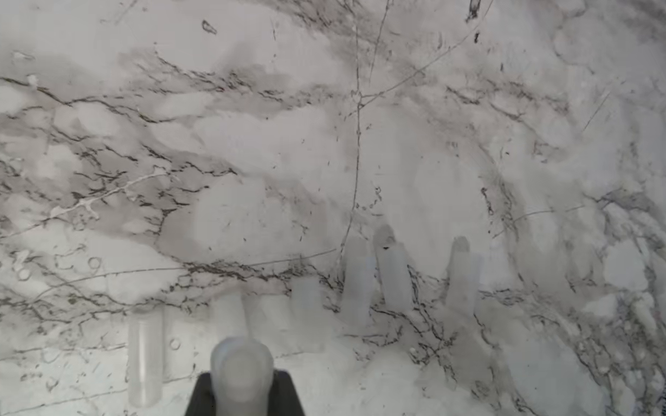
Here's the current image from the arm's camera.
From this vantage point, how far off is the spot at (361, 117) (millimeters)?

About 233 mm.

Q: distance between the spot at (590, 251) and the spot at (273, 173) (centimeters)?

About 27.4 cm.

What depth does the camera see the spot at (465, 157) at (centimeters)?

About 27.8 cm.

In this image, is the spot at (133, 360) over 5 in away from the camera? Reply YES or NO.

YES.

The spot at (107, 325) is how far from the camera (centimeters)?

About 15.2 cm.

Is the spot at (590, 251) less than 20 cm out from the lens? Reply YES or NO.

NO.

